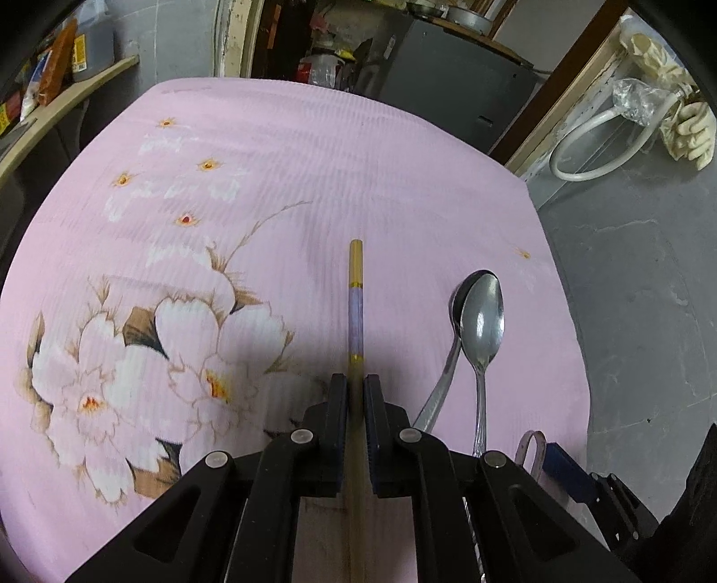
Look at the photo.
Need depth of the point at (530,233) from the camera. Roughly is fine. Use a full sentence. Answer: From where the picture was taken, the point at (530,233) is about 23 cm away.
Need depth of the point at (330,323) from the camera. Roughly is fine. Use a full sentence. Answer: From where the picture was taken, the point at (330,323) is about 13 cm away.
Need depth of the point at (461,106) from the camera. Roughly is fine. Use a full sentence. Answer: From where the picture was taken, the point at (461,106) is about 68 cm away.
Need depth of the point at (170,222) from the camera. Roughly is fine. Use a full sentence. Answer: From where the picture was taken, the point at (170,222) is about 13 cm away.
